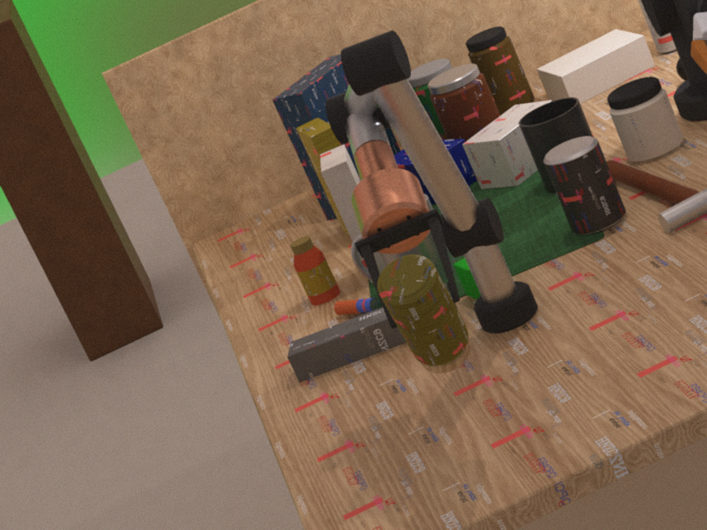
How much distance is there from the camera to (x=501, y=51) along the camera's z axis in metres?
3.042

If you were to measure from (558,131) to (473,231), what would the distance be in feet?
1.381

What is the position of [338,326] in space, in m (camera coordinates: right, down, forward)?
(-0.019, 0.078, 2.401)

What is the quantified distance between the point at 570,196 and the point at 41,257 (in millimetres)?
2871

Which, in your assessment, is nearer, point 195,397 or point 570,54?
point 570,54

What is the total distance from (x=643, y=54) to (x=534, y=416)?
44.35 inches

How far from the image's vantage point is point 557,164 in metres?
2.401

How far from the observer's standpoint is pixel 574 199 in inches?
95.03

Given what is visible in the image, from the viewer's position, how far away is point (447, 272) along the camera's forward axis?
1969 mm

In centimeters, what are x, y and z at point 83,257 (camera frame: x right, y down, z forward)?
(-72.1, -2.1, 508.4)

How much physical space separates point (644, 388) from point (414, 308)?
0.266 metres

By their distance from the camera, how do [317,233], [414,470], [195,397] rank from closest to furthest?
1. [414,470]
2. [317,233]
3. [195,397]

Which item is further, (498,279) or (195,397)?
(195,397)

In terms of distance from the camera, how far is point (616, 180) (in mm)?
2566

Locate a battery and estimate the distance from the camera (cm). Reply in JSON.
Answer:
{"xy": [356, 306], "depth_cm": 251.4}

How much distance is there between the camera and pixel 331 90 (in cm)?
292.8

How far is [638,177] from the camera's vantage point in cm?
249.1

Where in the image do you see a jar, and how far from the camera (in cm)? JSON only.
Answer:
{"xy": [462, 101], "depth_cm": 287.7}

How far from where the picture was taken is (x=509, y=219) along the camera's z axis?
8.592 ft
